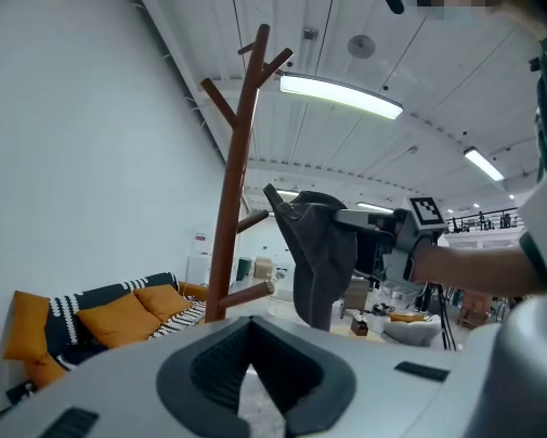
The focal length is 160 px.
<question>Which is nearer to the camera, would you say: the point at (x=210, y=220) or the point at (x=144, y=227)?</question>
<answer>point at (x=144, y=227)</answer>
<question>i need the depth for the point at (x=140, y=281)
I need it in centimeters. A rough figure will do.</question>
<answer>106</answer>
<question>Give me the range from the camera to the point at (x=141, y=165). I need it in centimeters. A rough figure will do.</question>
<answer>106</answer>
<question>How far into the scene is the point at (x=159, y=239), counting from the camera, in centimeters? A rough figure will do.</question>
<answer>139</answer>
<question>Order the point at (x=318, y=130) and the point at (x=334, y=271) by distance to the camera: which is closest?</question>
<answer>point at (x=334, y=271)</answer>
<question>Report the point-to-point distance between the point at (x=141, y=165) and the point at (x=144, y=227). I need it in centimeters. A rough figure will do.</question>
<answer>53</answer>
